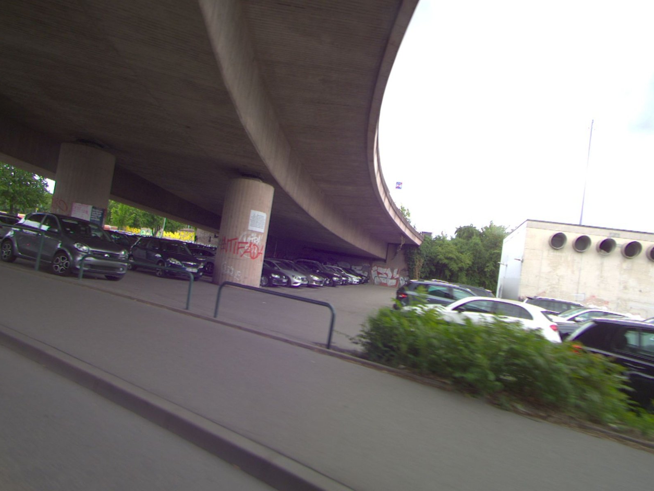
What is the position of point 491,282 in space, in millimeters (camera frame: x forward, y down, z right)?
(52168, 4744, 21796)

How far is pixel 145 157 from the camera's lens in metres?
19.1

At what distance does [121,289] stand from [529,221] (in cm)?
2633

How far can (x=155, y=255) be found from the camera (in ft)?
53.8

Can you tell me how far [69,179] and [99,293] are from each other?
10916 mm

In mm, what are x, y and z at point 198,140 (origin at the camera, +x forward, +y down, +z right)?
(14670, -3550, -4504)

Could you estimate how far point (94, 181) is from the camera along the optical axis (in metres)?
17.7

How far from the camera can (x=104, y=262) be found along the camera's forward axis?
441 inches

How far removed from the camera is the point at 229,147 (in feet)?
48.0

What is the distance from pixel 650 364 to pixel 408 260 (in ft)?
144

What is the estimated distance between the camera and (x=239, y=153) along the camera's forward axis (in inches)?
598

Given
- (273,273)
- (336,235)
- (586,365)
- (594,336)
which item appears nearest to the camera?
(586,365)

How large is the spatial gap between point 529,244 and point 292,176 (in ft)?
58.3

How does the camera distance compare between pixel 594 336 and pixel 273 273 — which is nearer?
pixel 594 336

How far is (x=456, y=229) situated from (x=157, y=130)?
45.9 meters

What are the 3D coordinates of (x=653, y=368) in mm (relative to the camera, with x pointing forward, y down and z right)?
(5178, 1607, 4444)

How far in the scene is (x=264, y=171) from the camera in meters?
16.9

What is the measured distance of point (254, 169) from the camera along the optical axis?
1701cm

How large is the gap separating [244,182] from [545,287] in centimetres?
2187

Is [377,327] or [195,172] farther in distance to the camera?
[195,172]

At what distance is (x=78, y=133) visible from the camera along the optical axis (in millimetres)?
17374

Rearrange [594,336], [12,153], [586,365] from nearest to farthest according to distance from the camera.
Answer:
[586,365] < [594,336] < [12,153]

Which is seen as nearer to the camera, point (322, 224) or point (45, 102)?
point (45, 102)
